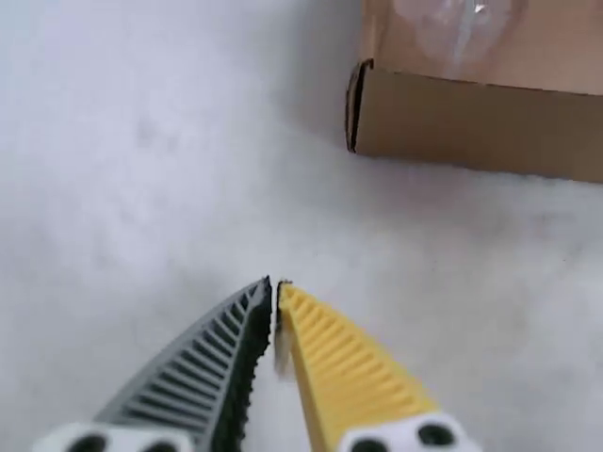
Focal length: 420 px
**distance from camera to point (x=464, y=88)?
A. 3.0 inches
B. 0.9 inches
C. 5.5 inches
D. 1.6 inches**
C. 5.5 inches

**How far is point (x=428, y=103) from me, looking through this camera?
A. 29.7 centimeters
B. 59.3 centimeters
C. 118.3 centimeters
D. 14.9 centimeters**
D. 14.9 centimeters

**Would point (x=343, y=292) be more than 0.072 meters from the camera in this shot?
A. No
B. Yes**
B. Yes

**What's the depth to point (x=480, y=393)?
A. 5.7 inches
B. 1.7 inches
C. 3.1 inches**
A. 5.7 inches

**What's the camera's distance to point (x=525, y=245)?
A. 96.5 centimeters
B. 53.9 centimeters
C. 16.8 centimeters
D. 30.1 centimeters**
C. 16.8 centimeters

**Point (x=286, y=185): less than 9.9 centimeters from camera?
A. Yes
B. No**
B. No

